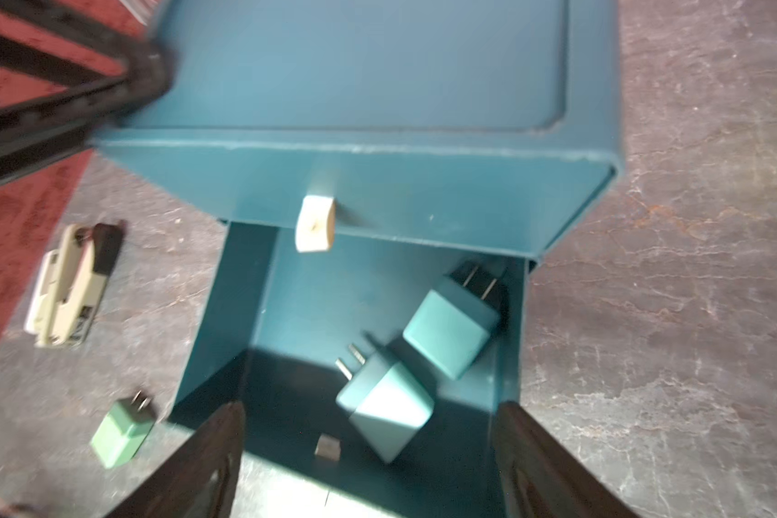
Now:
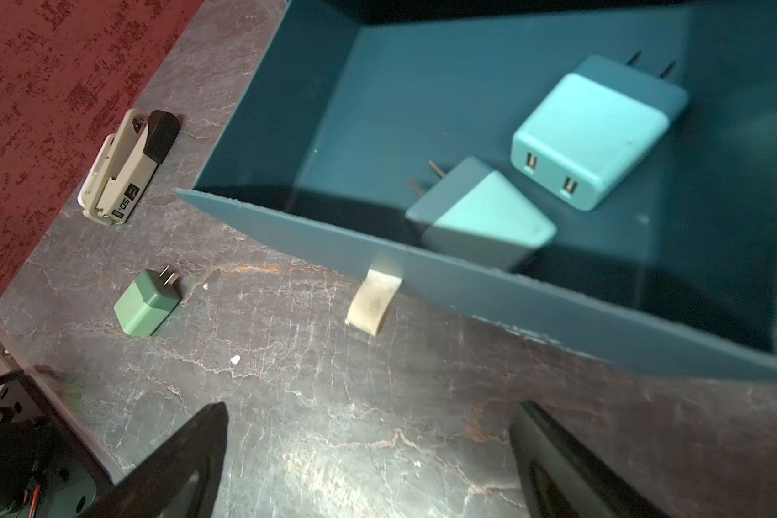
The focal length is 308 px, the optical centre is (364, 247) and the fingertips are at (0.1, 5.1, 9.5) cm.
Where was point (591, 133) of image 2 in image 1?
[447, 342]
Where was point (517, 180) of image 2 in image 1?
[411, 359]
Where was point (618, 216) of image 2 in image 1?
[475, 377]
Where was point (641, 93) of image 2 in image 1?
[473, 313]
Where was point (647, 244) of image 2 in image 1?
[492, 397]
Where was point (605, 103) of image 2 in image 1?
[453, 318]
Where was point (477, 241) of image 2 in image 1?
[384, 426]
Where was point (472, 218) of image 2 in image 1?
[380, 408]
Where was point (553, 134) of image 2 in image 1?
[425, 341]
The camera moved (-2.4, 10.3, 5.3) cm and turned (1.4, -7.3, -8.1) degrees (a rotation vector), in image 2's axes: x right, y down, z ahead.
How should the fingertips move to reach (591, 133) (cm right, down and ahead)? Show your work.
Match in image 1: (447, 342)
Lens distortion: small
With the camera's turn undone = (447, 342) rotated by (-1.4, 7.3, 8.1) degrees = (476, 369)
Parallax in y = 369 - 133 = 236 px
Pixels from centre = 369 - 247 = 122 px
Depth = (focal length · move down - pixels from centre · move ahead) / parallax = (308 · 10.3 - 122 · 5.3) / 236 = (3172.4 - 646.6) / 236 = 2525.8 / 236 = 10.7 cm
Right of the camera ≈ 7.9 cm
Down from the camera ≈ -3.7 cm
From the fingertips = (right, down, depth) - fingertips = (7.9, -3.7, 10.7) - (0.1, 5.1, 9.5) = (7.8, -8.8, 1.2) cm
Between the fingers? no
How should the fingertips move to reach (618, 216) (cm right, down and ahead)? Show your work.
Match in image 1: (475, 377)
Lens distortion: small, but non-square pixels can throw off triangulation
Estimated depth ≈ 12.8 cm
Right of the camera = (x - centre x) · depth / focal length = (618 - 364) · 12.8 / 308 = 10.6 cm
Down from the camera = (y - centre y) · depth / focal length = (216 - 247) · 12.8 / 308 = -1.3 cm
From the fingertips = (right, down, depth) - fingertips = (10.6, -1.3, 12.8) - (0.1, 5.1, 9.5) = (10.5, -6.4, 3.3) cm
Between the fingers? no
